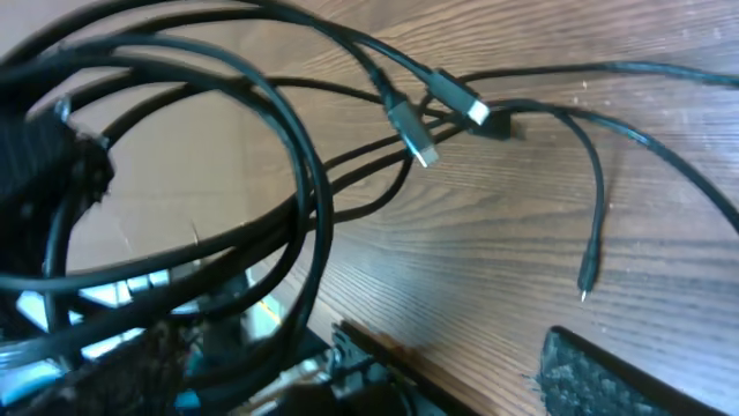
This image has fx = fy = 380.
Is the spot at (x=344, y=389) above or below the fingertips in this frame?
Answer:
below
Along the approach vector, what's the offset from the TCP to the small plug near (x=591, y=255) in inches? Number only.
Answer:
5.6
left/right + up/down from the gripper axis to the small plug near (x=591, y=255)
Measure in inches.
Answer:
right 5.9 and down 2.5
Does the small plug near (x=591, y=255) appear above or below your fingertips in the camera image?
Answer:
above
